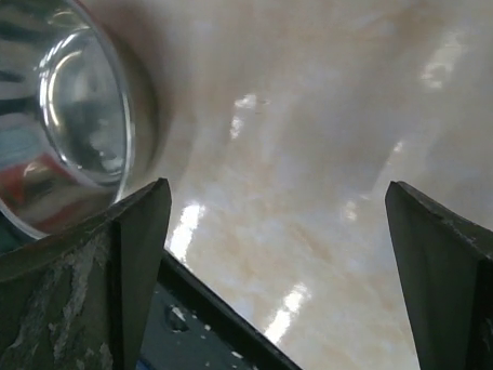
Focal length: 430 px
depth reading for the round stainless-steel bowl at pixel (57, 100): 27.5 cm
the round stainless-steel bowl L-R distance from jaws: left by 14.7 cm
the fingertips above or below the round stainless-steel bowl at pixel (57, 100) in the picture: below
